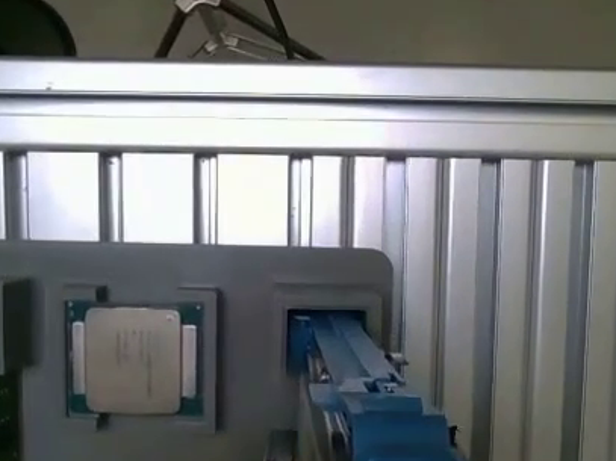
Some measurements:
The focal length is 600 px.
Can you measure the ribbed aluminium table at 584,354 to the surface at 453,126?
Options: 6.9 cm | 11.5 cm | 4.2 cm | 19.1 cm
11.5 cm

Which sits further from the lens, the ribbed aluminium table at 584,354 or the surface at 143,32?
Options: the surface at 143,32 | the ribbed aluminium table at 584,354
the surface at 143,32

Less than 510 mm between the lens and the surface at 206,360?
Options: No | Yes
Yes

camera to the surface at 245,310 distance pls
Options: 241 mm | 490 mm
241 mm

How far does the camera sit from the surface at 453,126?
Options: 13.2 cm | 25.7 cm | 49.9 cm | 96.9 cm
25.7 cm

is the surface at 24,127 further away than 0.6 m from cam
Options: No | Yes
No

